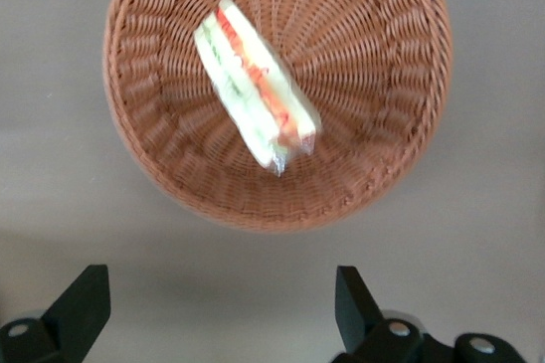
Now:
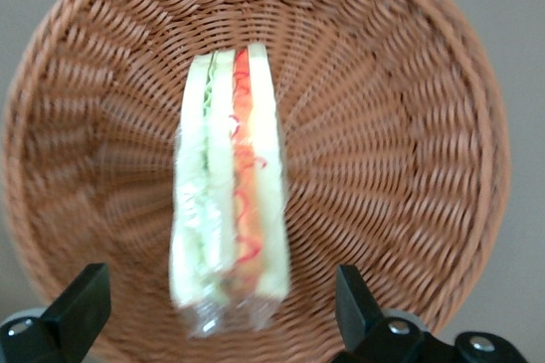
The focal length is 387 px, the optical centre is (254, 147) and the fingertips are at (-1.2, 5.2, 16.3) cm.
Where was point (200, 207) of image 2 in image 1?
[247, 113]
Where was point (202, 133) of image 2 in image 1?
[225, 75]
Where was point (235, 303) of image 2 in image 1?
[291, 148]
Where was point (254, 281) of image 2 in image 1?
[295, 132]
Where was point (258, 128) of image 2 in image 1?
[252, 53]
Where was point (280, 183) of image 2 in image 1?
[283, 75]
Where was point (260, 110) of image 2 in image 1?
[248, 42]
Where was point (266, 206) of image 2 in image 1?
[280, 91]
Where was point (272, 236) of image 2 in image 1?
[292, 105]
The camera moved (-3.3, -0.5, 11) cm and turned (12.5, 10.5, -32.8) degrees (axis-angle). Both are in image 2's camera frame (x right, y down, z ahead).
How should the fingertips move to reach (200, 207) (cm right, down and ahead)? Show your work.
Same point in image 1: (247, 113)
Lens distortion: small
With the camera's turn undone = (247, 113) rotated by (-12.5, -10.5, 32.8) degrees = (175, 175)
Shift in y = 175 − 207 = -32 px
Pixels from centre = 175 − 147 = 28 px
Depth = (focal length × move down − pixels from centre × move ahead) / shift = (387 × (-0.5) − 28 × 11) / (-32) = (-193.5 − 308) / (-32) = -501.5 / (-32) = 15.7 cm
Right of the camera = (x − centre x) × depth / focal length = (200 − 254) × 15.7 / 387 = -2.2 cm
Down from the camera = (y − centre y) × depth / focal length = (207 − 147) × 15.7 / 387 = 2.4 cm
Offset = (right, down, depth) − fingertips = (-2.2, 2.4, 15.7) − (-1.2, 5.2, 16.3) = (-1.0, -2.8, -0.6) cm
Would closing now pinch that exact spot? no
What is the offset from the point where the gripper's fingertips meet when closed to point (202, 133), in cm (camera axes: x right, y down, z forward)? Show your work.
Same point in image 1: (225, 75)
Lens distortion: small
With the camera's turn undone = (225, 75) rotated by (-12.5, -10.5, 32.8) degrees = (178, 131)
Shift in x = 178 − 202 = -24 px
Pixels from centre = 178 − 254 = -76 px
Depth = (focal length × move right − pixels from centre × move ahead) / shift = (387 × (-3.3) − (-76) × 11) / (-24) = (-1277.1 − (-836)) / (-24) = -441.1 / (-24) = 18.4 cm
Right of the camera = (x − centre x) × depth / focal length = (202 − 254) × 18.4 / 387 = -2.5 cm
Down from the camera = (y − centre y) × depth / focal length = (133 − 147) × 18.4 / 387 = -0.7 cm
Offset = (right, down, depth) − fingertips = (-2.5, -0.7, 18.4) − (-1.2, 5.2, 16.3) = (-1.3, -5.9, 2.1) cm
Would closing now pinch that exact spot? no
